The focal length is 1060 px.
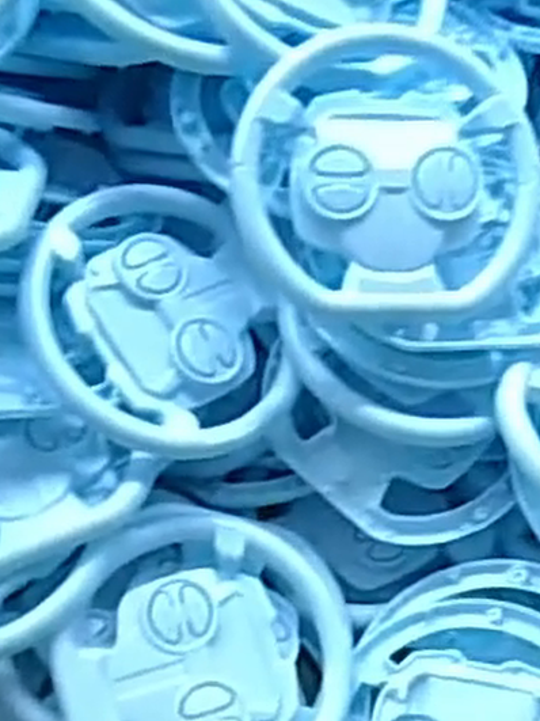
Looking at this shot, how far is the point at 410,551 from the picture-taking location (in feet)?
1.344

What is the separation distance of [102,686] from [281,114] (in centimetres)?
19.8

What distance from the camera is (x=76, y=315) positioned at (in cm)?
37.0

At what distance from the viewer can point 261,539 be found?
37.3cm

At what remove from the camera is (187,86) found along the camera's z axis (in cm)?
40.1

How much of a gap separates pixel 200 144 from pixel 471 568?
18.3 centimetres

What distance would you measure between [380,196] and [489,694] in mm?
171

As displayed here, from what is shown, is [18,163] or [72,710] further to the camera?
[18,163]

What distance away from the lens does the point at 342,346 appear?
373 millimetres

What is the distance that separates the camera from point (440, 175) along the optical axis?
14.22 inches

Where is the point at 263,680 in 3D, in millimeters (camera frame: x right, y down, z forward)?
(-2, 111, 356)

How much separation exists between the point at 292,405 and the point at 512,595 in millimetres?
105

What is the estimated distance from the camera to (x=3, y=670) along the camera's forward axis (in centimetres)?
35.3

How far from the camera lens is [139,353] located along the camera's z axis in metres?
0.371

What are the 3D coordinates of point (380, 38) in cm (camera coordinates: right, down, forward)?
(3.8, -11.0, 37.6)

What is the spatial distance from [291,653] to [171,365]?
0.111m

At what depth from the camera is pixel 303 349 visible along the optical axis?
0.379 m

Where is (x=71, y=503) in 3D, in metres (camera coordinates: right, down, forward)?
(-0.068, 0.049, 0.356)

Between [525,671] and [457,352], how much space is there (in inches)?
4.35

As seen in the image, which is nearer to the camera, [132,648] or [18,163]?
[132,648]
